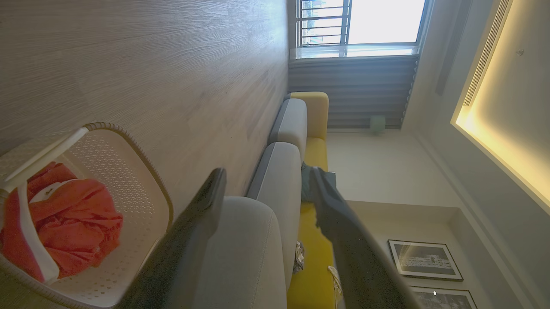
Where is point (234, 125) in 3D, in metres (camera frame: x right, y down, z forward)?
(-0.226, -0.129, 1.225)

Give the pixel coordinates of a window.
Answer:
(361, 22)

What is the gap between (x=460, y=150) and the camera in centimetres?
244.0

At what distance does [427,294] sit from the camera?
5.728 ft

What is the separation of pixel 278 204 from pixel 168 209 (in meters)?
0.912

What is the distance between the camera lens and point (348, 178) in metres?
2.734

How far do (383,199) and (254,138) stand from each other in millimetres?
1740

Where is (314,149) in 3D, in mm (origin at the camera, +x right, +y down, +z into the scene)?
(536, 18, 2788)

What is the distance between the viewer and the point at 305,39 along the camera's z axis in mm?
3268

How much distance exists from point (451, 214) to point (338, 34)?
2.784 metres

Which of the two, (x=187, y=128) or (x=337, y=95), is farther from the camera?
(x=337, y=95)

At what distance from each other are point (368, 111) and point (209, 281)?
142.14 inches

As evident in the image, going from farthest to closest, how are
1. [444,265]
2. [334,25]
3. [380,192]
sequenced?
[334,25], [380,192], [444,265]

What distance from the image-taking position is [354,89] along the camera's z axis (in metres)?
3.392

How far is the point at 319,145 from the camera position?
2888 millimetres

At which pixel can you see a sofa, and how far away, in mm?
[288,124], 2170 mm

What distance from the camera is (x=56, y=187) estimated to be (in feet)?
1.037

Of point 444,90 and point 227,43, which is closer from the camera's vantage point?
point 227,43

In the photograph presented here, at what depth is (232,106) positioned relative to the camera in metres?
1.190
